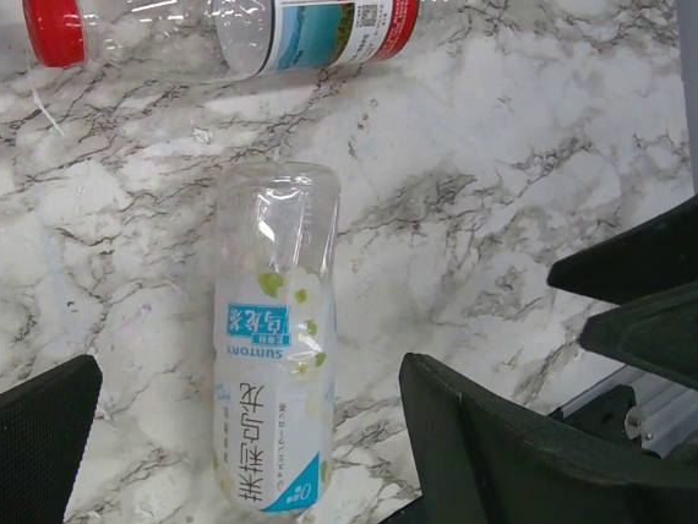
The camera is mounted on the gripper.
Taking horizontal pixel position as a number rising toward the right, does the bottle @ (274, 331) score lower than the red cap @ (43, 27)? No.
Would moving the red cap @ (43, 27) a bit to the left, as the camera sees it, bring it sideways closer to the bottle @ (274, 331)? No.
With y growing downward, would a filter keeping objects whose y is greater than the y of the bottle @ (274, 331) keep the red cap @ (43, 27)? No.
